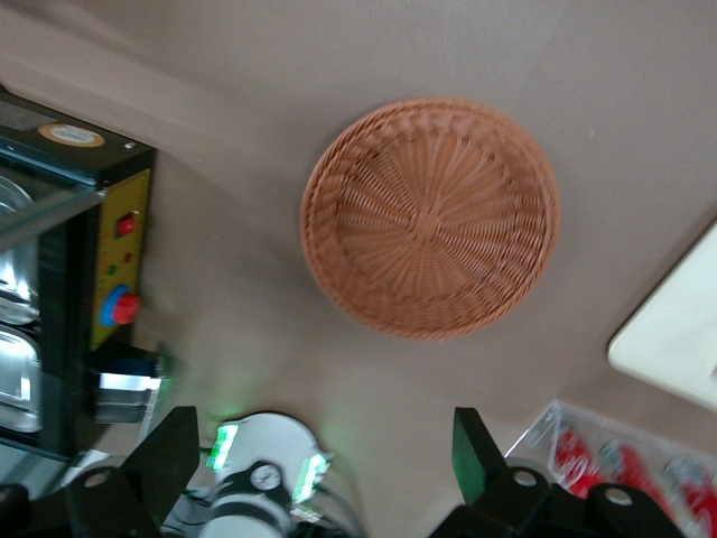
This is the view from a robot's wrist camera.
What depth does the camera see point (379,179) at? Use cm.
About 51.5 cm.
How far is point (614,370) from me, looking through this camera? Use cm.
Somewhere near 63.2 cm.
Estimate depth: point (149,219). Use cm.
Its depth is about 57.5 cm.
